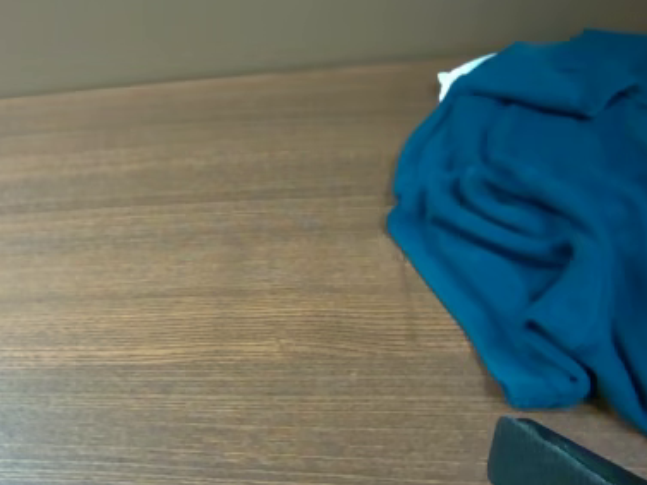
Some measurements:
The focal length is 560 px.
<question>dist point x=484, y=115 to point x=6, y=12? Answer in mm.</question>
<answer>472mm</answer>
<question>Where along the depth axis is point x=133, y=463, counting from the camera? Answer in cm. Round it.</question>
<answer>26cm</answer>
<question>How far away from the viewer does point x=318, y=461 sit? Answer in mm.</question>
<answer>259mm</answer>
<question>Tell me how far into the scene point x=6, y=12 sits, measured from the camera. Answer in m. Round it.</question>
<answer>0.52m</answer>
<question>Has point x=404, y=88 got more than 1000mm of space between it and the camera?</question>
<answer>No</answer>
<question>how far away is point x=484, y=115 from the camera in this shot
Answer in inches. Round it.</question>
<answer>18in</answer>
